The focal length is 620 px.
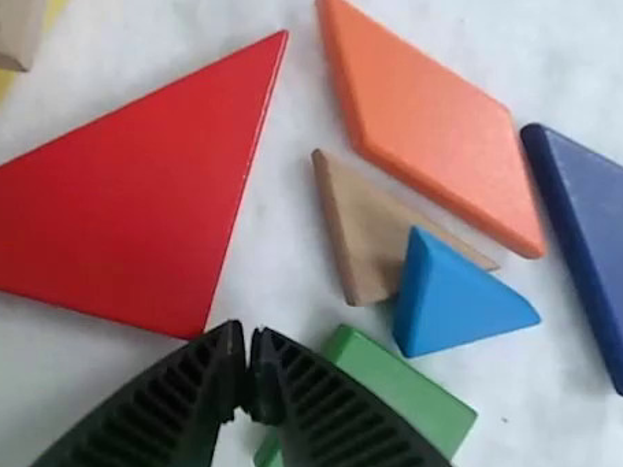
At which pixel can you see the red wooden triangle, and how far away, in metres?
(114,208), 0.116 metres

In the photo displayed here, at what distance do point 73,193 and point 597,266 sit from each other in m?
0.110

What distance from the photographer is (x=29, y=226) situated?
11.2 cm

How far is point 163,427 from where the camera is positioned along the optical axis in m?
0.090

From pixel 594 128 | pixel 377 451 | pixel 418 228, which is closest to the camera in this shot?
pixel 377 451

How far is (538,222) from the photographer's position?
0.135m

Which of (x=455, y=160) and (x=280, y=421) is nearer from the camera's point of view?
(x=280, y=421)

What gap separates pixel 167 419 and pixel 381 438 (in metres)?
0.033

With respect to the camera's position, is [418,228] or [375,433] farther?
[418,228]

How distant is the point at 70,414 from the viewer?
0.121 metres

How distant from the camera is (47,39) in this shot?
12.6 cm

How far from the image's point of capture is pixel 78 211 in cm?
11.4

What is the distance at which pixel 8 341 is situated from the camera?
0.120m

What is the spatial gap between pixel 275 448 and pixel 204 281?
36 mm

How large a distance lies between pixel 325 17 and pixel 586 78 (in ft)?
0.209

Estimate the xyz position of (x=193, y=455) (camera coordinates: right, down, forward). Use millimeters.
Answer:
(-18, 33, 91)

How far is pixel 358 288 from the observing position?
12.8cm

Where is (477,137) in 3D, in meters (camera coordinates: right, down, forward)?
(0.035, -0.020, 0.133)
